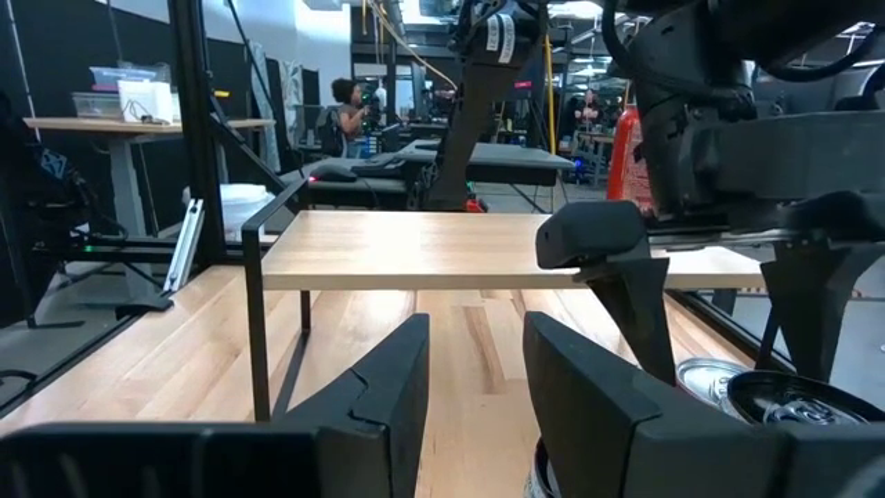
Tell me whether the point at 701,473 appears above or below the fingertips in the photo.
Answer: Below.
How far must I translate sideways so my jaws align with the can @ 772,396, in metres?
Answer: Right 0.119 metres.
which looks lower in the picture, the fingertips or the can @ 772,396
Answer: The can @ 772,396.
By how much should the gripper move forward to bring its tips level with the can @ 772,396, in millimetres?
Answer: 46 millimetres.
